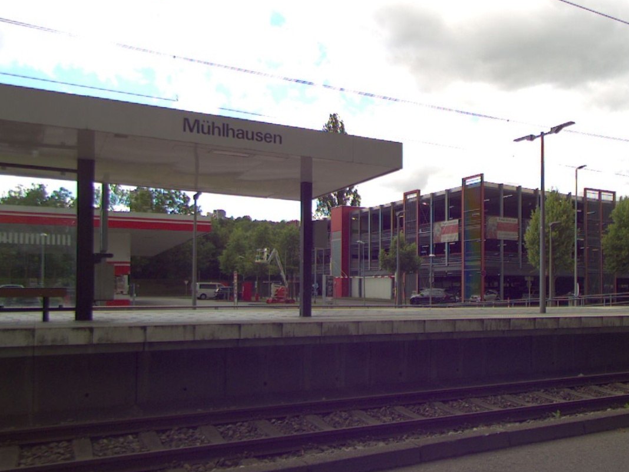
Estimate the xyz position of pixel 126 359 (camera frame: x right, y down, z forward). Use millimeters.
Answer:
(-2472, 1575, 7821)

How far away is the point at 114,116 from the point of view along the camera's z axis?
774 centimetres

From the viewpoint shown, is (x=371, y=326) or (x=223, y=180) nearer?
(x=371, y=326)

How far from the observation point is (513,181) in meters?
54.9

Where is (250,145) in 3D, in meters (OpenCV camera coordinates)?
(-0.87, -1.20, 8.33)

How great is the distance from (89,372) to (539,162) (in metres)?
10.8

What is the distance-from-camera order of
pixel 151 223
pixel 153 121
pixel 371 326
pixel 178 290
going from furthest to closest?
pixel 178 290, pixel 151 223, pixel 371 326, pixel 153 121

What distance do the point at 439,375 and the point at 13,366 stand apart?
636cm

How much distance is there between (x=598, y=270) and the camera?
59493 mm

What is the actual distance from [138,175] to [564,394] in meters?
8.24

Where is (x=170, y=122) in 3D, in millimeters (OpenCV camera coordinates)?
(-1889, -1429, 8001)

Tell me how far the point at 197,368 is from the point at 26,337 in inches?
89.2

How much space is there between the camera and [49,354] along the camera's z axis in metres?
7.44

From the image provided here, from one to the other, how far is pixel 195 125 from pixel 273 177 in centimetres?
280

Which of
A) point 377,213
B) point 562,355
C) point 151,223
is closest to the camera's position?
point 562,355

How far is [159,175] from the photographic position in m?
11.0

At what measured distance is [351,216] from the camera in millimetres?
75917

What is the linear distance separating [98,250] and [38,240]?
846 mm

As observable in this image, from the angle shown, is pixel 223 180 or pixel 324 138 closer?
pixel 324 138

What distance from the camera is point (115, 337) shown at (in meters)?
7.14

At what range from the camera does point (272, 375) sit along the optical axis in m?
8.63

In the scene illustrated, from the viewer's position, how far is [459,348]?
10.1 meters

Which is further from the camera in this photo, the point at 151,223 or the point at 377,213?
the point at 377,213
